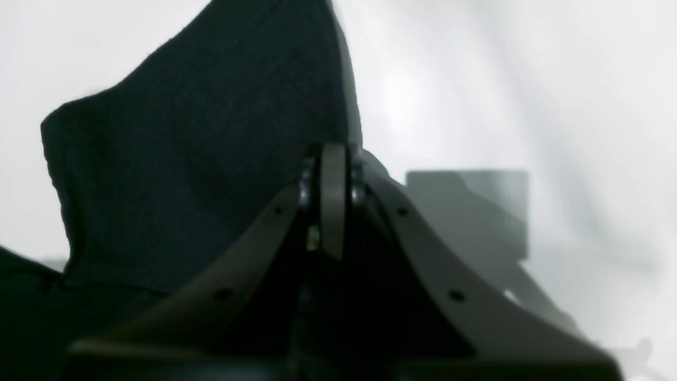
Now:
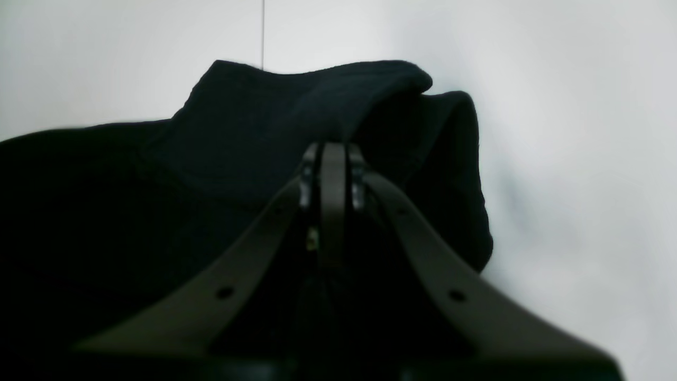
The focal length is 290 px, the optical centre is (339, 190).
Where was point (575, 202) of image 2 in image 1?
out of view
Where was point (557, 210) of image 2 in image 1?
out of view
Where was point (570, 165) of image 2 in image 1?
out of view
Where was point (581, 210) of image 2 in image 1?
out of view
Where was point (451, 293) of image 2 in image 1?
on the gripper
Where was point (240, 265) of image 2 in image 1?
on the gripper
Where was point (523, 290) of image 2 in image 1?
out of view
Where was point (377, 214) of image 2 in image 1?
on the gripper
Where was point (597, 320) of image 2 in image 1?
out of view
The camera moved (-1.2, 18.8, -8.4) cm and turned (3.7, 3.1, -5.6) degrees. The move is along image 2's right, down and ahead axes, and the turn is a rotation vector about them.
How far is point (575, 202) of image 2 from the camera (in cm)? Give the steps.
In image 1: out of view, so can't triangulate
Depth by eye ≈ 21.8 cm
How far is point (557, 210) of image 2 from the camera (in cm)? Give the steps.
In image 1: out of view, so can't triangulate
Depth by eye ≈ 21.9 cm
